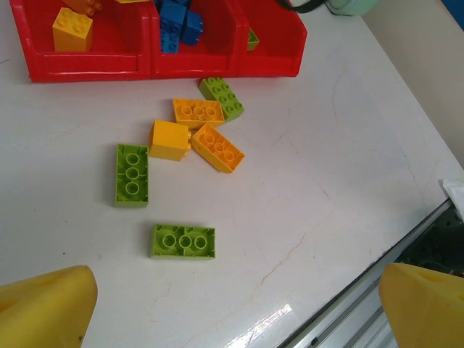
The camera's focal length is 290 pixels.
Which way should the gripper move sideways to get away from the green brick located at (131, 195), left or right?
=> Right
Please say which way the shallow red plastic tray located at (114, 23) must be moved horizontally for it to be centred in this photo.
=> Right
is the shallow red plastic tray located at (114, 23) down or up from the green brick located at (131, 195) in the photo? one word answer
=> Up
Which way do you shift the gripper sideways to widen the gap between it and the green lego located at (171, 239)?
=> Right
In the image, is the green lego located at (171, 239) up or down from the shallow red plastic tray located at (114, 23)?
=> Down
